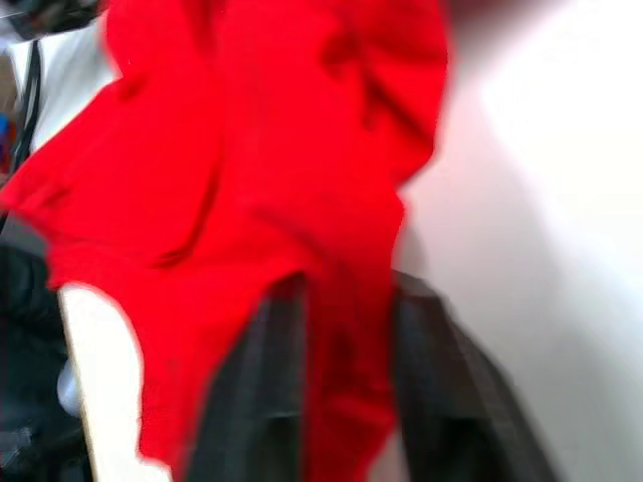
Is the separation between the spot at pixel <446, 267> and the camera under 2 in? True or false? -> False.
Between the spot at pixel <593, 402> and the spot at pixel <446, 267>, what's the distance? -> Around 1.6 in.
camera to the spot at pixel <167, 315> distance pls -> Around 5.8 in.
